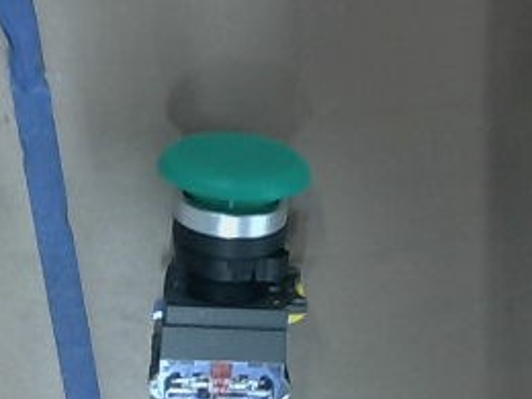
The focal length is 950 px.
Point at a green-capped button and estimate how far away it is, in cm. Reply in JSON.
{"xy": [228, 170], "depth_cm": 23.1}
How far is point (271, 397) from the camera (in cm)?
24.8
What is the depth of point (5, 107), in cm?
25.1
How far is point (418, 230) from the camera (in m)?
0.268
